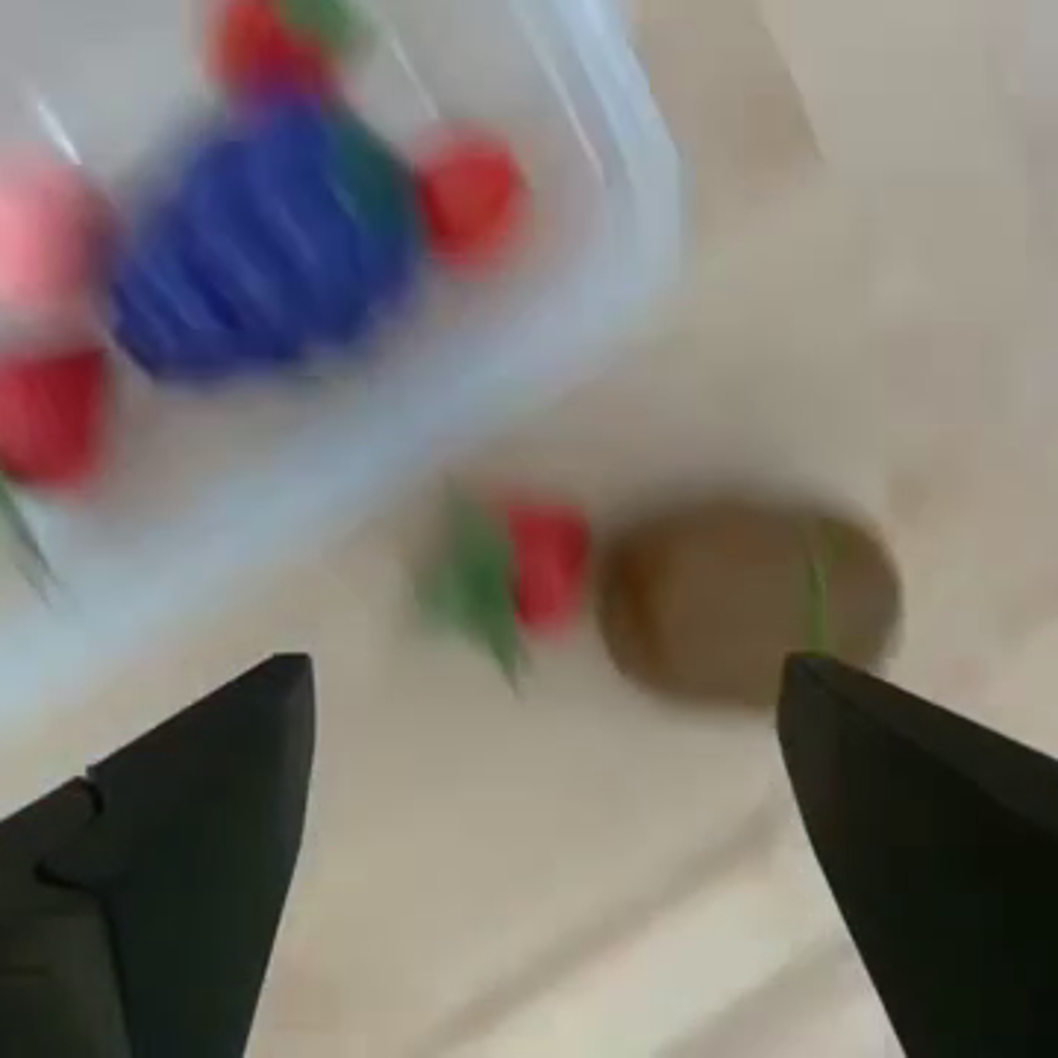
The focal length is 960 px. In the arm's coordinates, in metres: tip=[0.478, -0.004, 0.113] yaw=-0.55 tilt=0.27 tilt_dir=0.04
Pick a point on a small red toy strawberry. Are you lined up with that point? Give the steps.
Small red toy strawberry: pixel (504, 586)
Going straight down, the gripper lands at: (403, 525)
Gap right in the picture: about 0.016 m
Gap up in the picture: about -0.008 m
Picture right, in the arm's axes = (cos(yaw), sin(yaw)) = (cos(-0.55), sin(-0.55)) = (0.853, -0.523)
Picture up, in the arm's axes = (-sin(yaw), cos(yaw)) = (0.523, 0.853)
Move = gap right * picture right + gap up * picture up = 0.016 * (0.853, -0.523) + (-0.008) * (0.523, 0.853) = (0.009, -0.015) m
New position = tip + move = (0.478, -0.004) + (0.009, -0.015) = (0.487, -0.019) m
Length of the move = sqrt(0.009^2 + (-0.015)^2) = 0.017 m
Lined up (within 0.02 m)? 0.017 < 0.02, so yes
